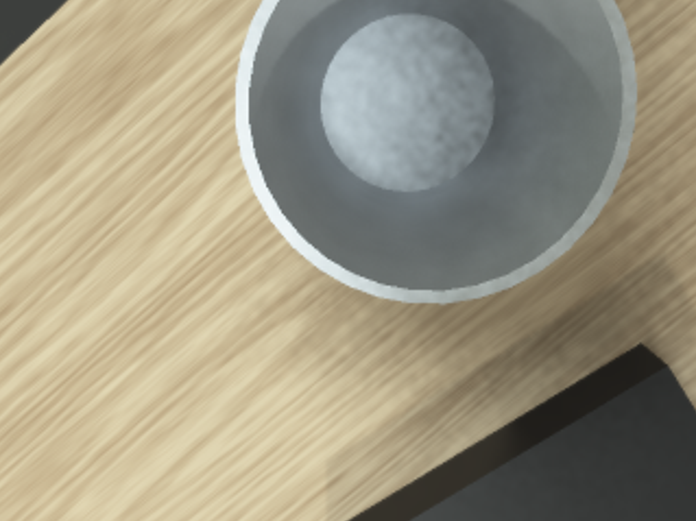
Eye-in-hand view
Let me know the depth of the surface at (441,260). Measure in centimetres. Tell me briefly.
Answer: The surface at (441,260) appears at a camera distance of 26.2 centimetres.
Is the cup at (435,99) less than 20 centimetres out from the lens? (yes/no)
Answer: No.
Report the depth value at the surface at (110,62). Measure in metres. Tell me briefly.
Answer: The distance from the camera to the surface at (110,62) is 0.340 metres.
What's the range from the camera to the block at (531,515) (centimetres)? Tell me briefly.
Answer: From the viewpoint of this photo, the block at (531,515) is 33.1 centimetres away.
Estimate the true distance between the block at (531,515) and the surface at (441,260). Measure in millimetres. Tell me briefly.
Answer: Straight-line distance, the block at (531,515) to the surface at (441,260): 112 millimetres.
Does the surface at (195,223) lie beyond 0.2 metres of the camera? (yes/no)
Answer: Yes.
